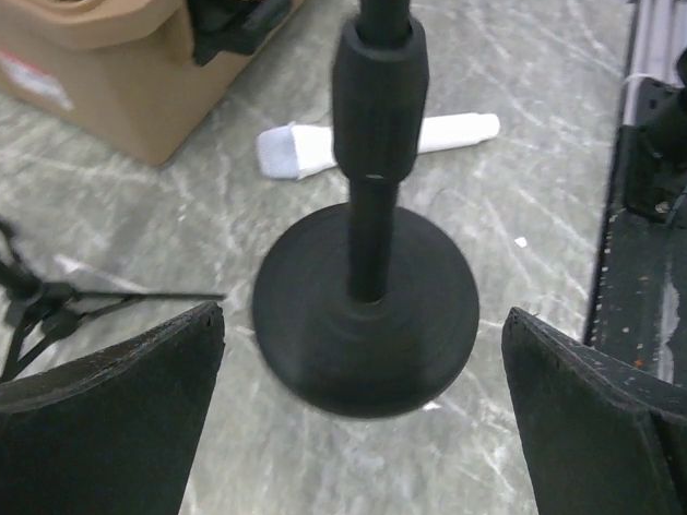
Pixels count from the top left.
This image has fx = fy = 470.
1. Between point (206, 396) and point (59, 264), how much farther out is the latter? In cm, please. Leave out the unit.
25.3
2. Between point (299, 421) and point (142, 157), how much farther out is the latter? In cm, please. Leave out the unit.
6.0
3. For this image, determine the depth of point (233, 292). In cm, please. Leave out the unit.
39.1
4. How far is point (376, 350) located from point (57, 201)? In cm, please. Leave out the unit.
33.9
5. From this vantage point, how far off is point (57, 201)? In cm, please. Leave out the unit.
41.4
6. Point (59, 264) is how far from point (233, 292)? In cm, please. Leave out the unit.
13.8
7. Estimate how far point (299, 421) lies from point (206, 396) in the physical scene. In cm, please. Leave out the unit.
22.9
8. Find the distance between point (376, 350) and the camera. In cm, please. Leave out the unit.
20.9
